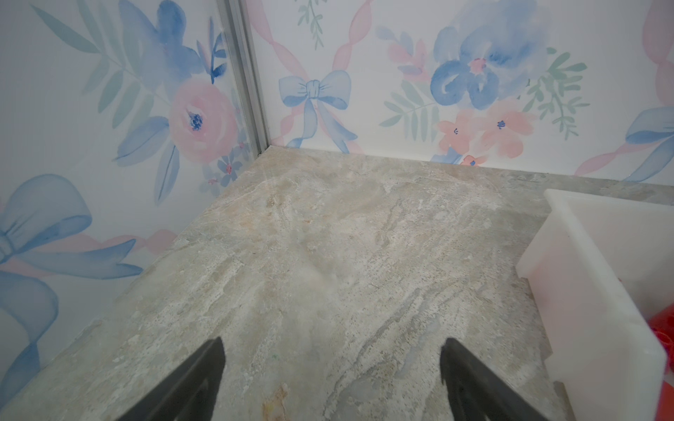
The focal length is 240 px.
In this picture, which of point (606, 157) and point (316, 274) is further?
point (606, 157)

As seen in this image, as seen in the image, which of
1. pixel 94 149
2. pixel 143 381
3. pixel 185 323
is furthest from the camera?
pixel 94 149

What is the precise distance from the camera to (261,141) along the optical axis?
0.512 metres

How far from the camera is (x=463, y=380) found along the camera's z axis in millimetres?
78

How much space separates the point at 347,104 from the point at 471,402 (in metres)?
0.450

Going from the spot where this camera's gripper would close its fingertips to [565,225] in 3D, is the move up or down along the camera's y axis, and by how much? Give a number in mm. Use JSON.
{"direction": "up", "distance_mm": 44}

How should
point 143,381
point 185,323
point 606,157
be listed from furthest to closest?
point 606,157
point 185,323
point 143,381

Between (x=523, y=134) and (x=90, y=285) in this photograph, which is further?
(x=523, y=134)

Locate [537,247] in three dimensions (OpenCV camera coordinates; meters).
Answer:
(0.191, 0.027, 0.219)

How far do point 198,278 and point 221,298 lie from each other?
4.2cm

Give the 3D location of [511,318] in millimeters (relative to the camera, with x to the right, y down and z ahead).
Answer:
(163, 86, 213)

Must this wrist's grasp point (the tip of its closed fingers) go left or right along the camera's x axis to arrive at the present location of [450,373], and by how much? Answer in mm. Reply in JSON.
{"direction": "right", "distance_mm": 44}

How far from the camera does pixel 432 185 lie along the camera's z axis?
14.62 inches

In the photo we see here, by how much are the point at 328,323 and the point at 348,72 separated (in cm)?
38.6

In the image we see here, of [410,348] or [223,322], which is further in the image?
[223,322]

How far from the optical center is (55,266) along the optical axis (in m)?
0.236

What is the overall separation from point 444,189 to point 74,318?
48.6 cm

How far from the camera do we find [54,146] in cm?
22.4

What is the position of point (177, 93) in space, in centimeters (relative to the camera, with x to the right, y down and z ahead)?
(-22.0, -16.3, 33.6)

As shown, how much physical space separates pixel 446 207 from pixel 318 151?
0.850 feet

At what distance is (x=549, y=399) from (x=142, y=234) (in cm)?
44.8

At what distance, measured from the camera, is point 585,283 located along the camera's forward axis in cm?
15.6

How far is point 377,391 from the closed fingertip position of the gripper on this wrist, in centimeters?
11.3

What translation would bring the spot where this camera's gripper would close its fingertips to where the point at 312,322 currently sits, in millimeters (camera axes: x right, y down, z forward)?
(-17, 40, 121)

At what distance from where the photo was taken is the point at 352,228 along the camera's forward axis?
12.09 inches

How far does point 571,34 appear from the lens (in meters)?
0.318

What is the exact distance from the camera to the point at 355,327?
0.211 metres
